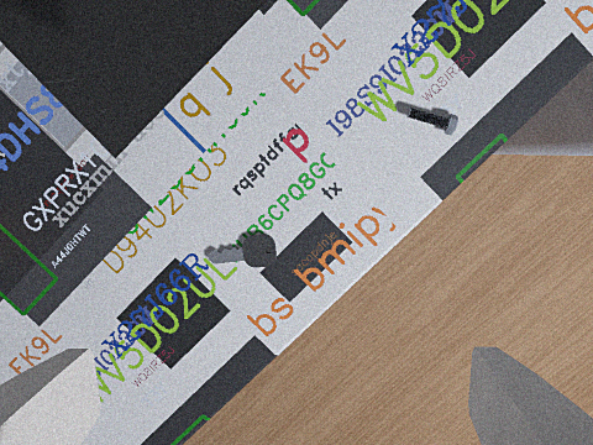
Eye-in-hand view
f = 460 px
Am I right that the bolt at [435, 120] is closer to the camera than the point at [153, 376], or not? (yes/no)
Yes
depth check: the key at [248, 252] vs the point at [451, 309], which is farther
Reply in plain English.
I'd go with the point at [451, 309].
Length of the straight line joining the bolt at [435, 120] and the point at [100, 226]? I need it in inches. Reply in plain English.
Close to 7.8 inches.
If you measured straight from the point at [363, 299] to the key at [248, 252] with a ruler, what would you get? I need it in inches. Reply in plain English.
The distance is about 31.6 inches.
